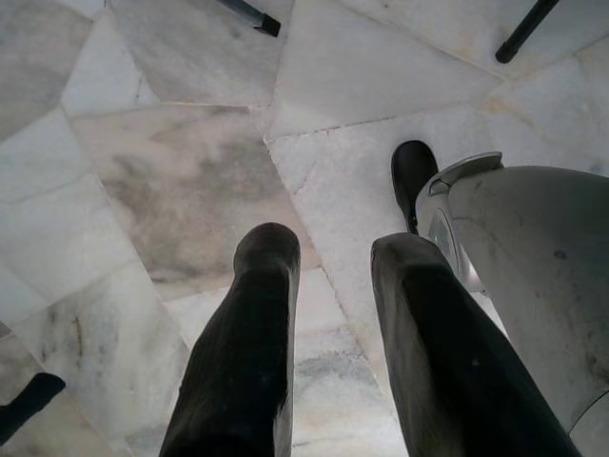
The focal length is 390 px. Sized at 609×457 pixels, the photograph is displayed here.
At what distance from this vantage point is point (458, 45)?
0.562m

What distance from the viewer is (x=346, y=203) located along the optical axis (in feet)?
2.058

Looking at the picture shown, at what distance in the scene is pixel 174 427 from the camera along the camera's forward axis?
2.40 inches

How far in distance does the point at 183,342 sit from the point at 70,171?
36.9cm

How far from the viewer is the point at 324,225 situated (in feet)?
2.097

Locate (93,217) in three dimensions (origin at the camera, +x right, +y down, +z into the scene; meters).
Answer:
(-0.386, -0.020, 0.705)

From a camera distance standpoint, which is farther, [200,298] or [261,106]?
[200,298]

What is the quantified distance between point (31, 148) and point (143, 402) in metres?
0.526

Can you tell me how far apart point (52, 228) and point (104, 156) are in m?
0.181

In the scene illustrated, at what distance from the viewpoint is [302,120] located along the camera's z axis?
0.613 meters

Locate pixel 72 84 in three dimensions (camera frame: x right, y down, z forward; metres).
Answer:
(-0.397, -0.246, 0.660)

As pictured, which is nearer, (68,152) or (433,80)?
(433,80)

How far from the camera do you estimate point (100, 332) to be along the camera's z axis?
0.756 meters

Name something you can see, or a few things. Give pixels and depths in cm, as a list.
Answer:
- marble floor [182, 182]: 66.3 cm

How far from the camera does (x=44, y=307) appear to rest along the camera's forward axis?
2.524 feet

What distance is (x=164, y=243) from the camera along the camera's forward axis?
27.20 inches

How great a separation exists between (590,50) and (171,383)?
881 millimetres
